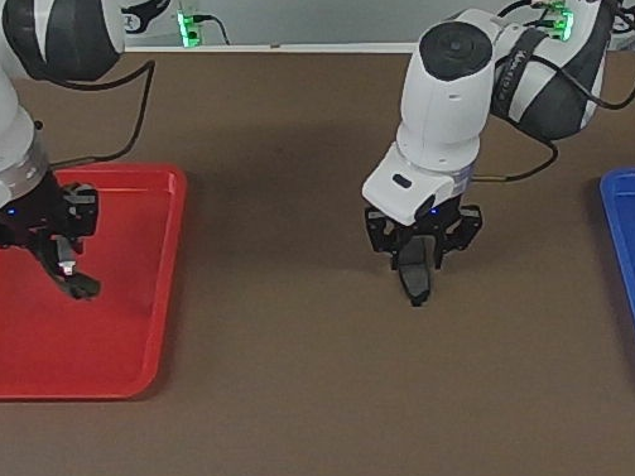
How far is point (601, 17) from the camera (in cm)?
76.6
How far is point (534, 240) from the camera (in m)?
1.044
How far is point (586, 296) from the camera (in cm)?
99.4
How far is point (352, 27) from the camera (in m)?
2.034
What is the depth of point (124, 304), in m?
0.972
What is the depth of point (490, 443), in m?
0.881
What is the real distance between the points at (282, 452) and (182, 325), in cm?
20.6
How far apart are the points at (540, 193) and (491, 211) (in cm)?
7.8
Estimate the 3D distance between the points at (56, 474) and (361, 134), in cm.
59.4
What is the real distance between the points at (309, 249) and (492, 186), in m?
0.274
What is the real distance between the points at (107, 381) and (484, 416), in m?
0.440
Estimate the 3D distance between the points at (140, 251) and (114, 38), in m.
0.380
